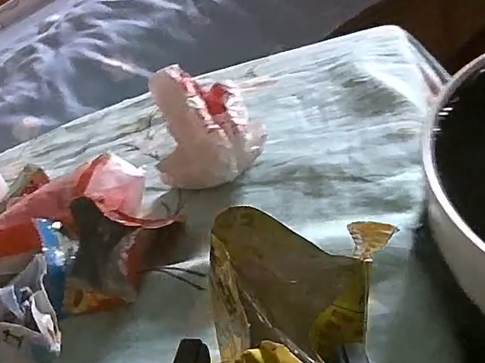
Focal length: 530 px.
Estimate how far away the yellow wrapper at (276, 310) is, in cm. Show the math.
True span ~ 3.8 cm
Opposite edges: (212, 303), (366, 321)
Apparent span = sqrt((366 - 212)**2 + (321 - 303)**2) = 155 px
Distance from the camera = focal length * true span / apparent span = 530 * 3.8 / 155 = 13.0 cm
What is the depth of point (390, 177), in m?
0.255
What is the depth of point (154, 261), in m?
0.275
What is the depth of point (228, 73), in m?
0.446
